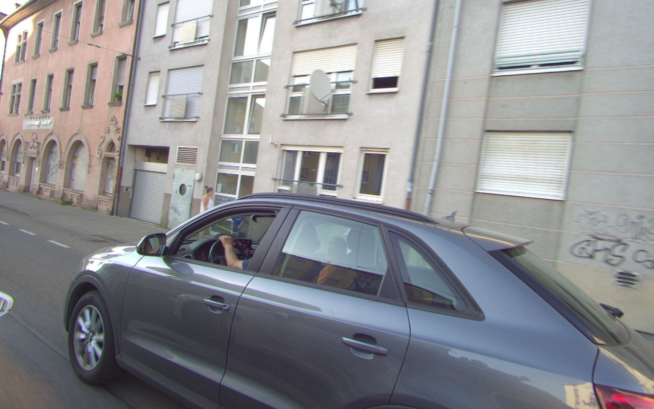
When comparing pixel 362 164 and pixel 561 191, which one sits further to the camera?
pixel 362 164

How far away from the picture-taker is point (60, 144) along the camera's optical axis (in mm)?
18578

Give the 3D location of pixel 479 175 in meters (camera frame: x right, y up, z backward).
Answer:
(3.31, 0.80, -7.37)

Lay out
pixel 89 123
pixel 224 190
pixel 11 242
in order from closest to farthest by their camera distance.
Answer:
pixel 11 242 < pixel 224 190 < pixel 89 123

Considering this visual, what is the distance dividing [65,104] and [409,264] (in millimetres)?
23273

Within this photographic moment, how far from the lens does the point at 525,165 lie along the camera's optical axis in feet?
23.0

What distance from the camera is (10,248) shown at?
6.88m

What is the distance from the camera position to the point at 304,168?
37.9 ft

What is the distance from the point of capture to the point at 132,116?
47.2 feet

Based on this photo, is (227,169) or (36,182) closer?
(227,169)

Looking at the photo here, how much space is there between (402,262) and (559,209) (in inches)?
228

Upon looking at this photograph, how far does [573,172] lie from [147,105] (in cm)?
1478

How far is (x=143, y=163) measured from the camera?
594 inches

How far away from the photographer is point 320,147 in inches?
374

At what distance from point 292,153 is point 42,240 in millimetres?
6770

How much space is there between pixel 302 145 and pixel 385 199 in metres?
3.03

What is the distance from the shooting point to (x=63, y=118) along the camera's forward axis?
60.8 ft

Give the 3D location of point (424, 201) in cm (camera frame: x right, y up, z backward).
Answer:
(225, 26, -784)

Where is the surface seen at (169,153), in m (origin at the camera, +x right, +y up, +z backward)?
(-7.53, 2.74, -15.90)

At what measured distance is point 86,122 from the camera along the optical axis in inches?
664

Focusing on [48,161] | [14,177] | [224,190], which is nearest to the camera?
[224,190]

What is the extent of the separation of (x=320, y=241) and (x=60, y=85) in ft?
78.5

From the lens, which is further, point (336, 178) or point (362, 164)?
point (336, 178)
